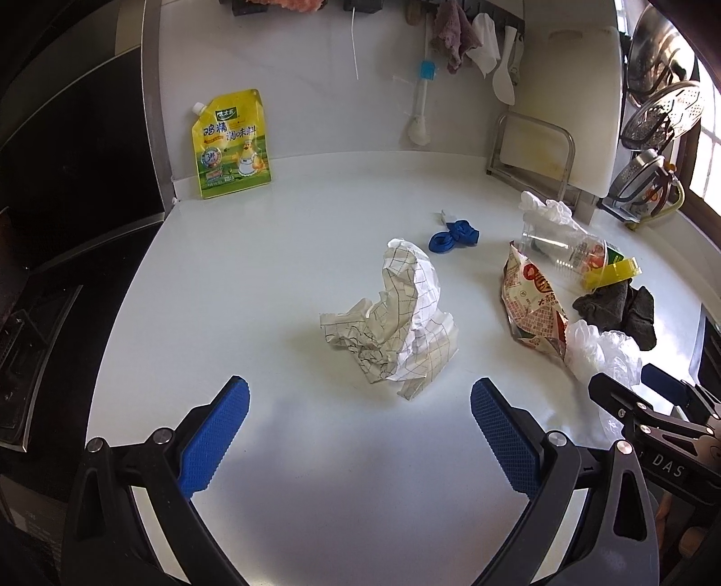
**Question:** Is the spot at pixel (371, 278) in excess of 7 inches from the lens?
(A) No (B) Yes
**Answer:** (B)

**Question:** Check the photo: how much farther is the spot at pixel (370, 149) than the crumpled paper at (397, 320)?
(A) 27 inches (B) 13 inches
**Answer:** (B)

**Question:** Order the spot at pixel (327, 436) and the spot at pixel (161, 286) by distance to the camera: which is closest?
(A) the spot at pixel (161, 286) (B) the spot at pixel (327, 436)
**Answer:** (B)

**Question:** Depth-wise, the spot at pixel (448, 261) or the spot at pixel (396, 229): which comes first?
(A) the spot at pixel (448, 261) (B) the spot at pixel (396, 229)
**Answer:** (A)

